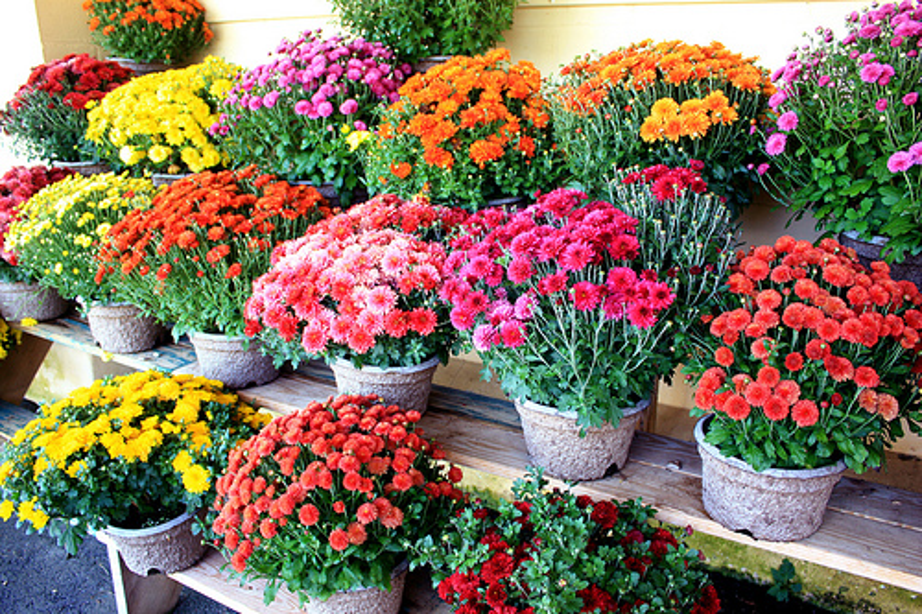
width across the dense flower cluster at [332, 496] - 15.1 inches
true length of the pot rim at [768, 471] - 8.1 inches
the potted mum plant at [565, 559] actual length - 16.5 inches
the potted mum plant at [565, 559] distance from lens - 43.7 inches
